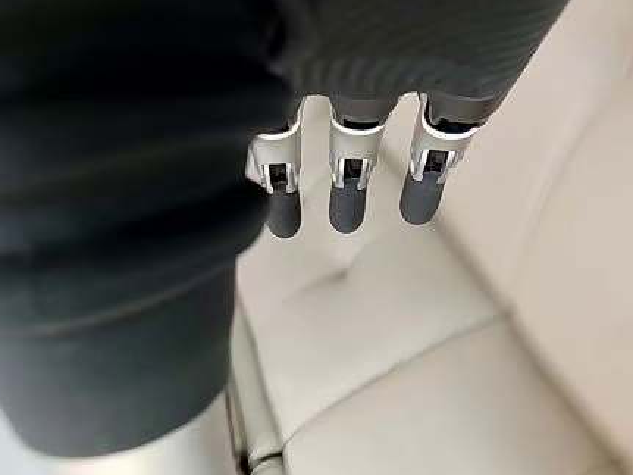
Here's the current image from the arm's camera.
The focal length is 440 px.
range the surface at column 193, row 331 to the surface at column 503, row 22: 6.9 cm
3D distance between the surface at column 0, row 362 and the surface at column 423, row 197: 14.7 cm
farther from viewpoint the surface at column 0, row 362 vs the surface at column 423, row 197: the surface at column 423, row 197
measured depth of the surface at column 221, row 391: 7.8 cm
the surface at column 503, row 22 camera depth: 7.3 cm
